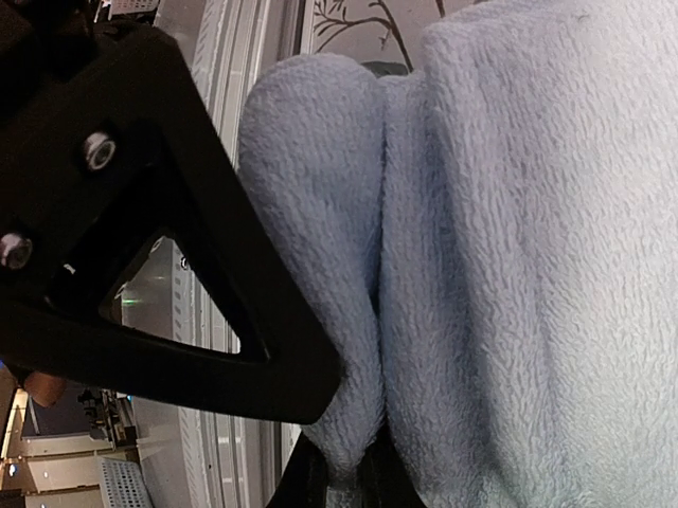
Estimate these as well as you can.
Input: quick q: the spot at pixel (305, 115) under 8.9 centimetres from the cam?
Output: yes
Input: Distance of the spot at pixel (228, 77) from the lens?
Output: Depth: 20.3 centimetres.
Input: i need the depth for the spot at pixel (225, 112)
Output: It's about 19.8 centimetres away.
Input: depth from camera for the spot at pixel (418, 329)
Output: Approximately 7.5 centimetres.
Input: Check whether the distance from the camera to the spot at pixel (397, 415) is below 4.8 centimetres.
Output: no
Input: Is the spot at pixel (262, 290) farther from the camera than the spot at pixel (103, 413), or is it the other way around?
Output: The spot at pixel (103, 413) is the more distant one.
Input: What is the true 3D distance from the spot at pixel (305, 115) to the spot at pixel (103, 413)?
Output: Around 343.1 centimetres.
